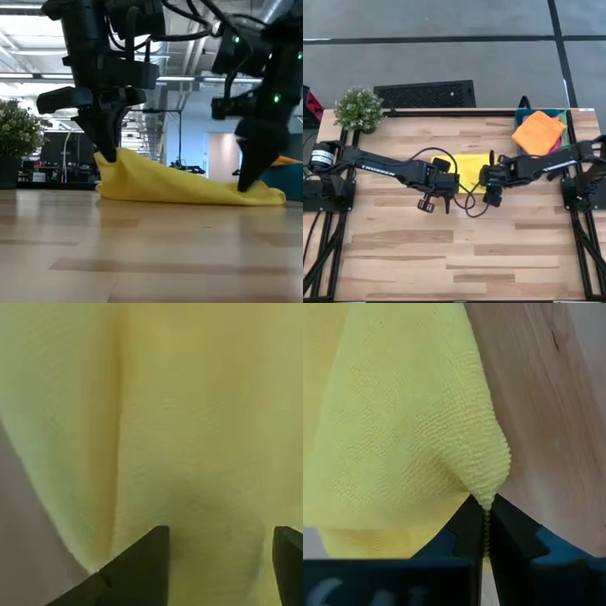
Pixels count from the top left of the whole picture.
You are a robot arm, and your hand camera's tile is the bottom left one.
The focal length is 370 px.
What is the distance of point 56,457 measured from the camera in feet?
0.419

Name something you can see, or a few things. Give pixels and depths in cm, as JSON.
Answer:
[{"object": "cloth", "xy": [213, 515], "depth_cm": 12.3}]

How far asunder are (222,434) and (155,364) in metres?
0.033

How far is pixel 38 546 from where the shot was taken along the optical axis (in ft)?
0.421

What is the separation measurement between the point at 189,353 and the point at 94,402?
1.46 inches

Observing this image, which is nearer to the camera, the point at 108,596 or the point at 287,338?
the point at 108,596

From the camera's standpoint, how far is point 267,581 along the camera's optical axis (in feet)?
0.404

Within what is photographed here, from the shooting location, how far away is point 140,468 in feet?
0.408

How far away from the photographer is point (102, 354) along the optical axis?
0.131 meters

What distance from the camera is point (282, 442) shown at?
129 mm

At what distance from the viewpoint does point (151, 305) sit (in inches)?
5.23

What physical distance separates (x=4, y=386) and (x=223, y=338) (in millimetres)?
77

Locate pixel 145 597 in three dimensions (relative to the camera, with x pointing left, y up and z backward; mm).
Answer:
(1, -27, -69)

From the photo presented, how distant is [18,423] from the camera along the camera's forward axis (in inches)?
5.06

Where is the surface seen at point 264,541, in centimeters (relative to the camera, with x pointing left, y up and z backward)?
(-3.9, -3.0, -12.4)

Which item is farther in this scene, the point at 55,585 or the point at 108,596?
the point at 55,585

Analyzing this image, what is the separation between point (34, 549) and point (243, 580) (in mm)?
72

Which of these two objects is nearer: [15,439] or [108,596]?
[108,596]
